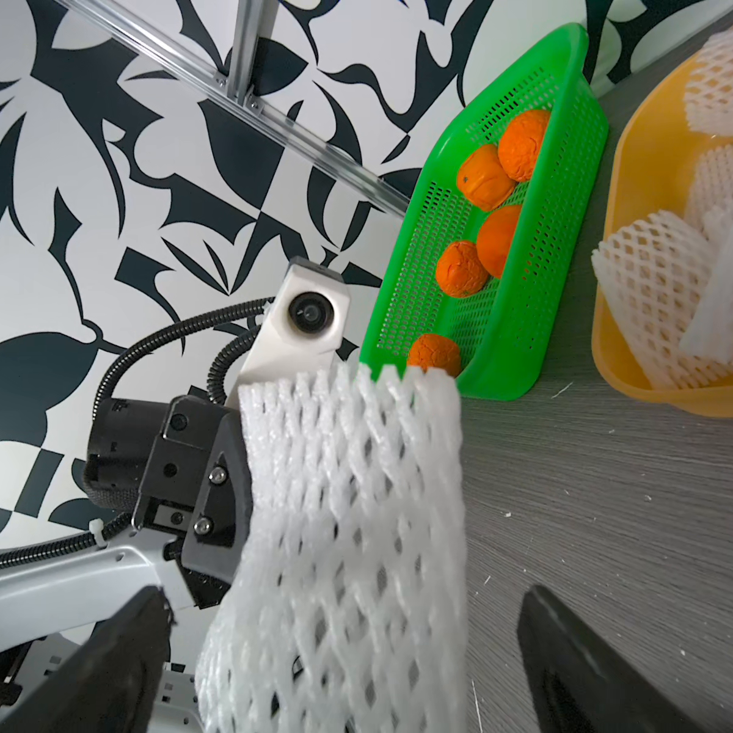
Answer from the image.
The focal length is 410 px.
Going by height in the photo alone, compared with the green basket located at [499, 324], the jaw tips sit lower.
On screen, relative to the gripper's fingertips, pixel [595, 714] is lower.
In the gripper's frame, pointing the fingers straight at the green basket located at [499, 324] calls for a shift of 4.7 inches right and 1.2 inches down.
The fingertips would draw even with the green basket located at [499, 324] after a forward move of 10.0 inches.
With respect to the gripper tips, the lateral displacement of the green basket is 4.7 inches right.
